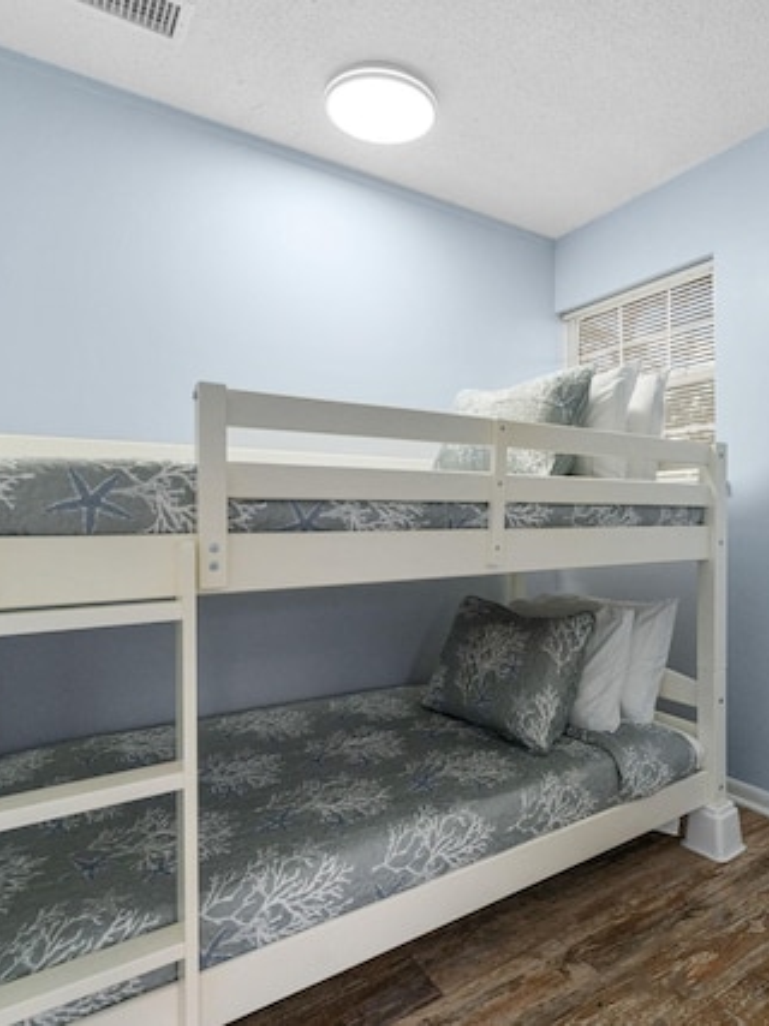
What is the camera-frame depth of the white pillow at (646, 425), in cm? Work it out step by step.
Opposite edges: (649, 370), (640, 479)
Actual size across the view ≈ 35.6 cm
Size in pixels = √((649 − 640)² + (479 − 370)²) = 109 px
Focal length ≈ 640 px
Depth = focal length × actual size ÷ size in pixels = 640 × 35.6 ÷ 109 = 209.0 cm
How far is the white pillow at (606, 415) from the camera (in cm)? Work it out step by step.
Opposite edges: (614, 367), (599, 477)
Actual size across the view ≈ 33.9 cm
Size in pixels = √((614 − 599)² + (477 − 367)²) = 111 px
Depth = focal length × actual size ÷ size in pixels = 640 × 33.9 ÷ 111 = 195.5 cm
